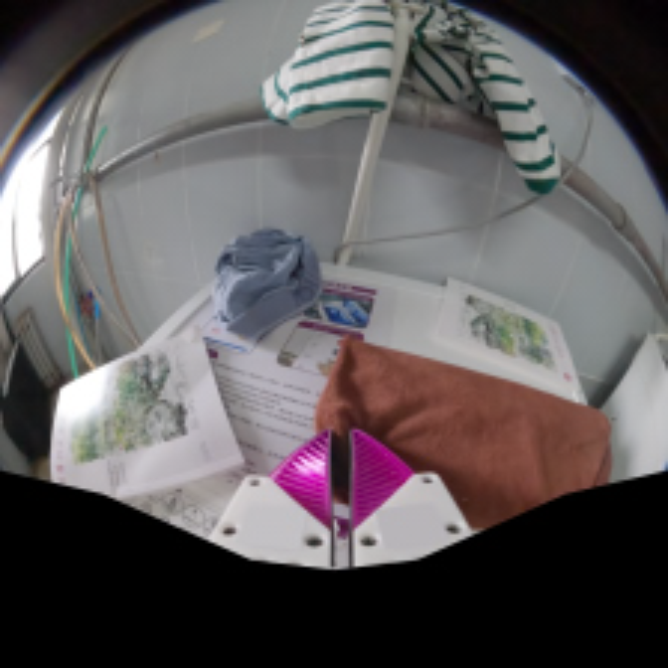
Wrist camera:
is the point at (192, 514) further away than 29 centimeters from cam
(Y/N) N
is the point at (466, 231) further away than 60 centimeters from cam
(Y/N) N
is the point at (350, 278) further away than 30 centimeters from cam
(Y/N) Y
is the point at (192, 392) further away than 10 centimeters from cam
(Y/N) Y
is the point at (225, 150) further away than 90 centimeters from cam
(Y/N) N
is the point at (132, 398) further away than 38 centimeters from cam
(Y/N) N
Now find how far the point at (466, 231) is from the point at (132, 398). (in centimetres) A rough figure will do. The point at (132, 398) and the point at (466, 231) sit about 50 centimeters from each other.
